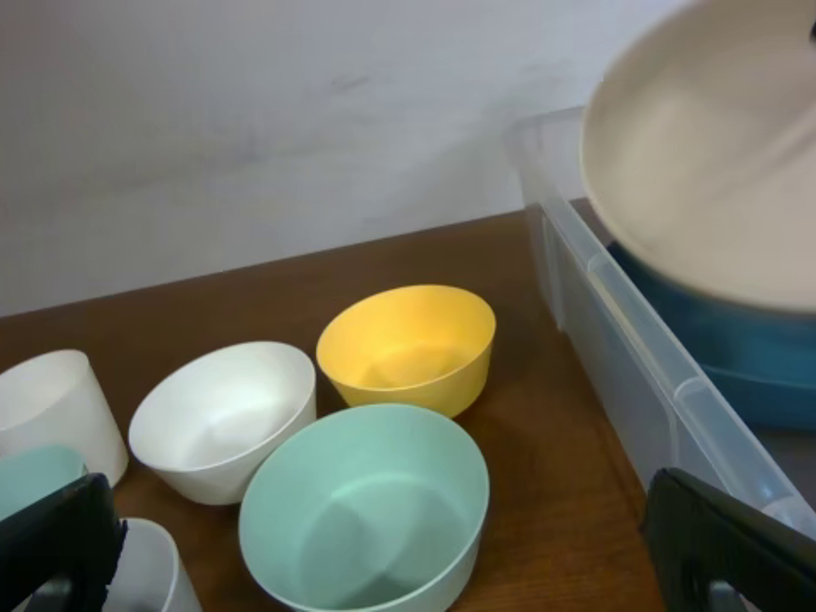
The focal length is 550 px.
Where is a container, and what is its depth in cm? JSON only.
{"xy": [407, 345], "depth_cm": 42.6}
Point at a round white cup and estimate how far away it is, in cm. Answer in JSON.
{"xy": [24, 422], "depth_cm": 30.5}
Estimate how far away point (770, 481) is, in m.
0.131
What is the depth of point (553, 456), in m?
0.314
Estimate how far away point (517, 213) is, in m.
0.610
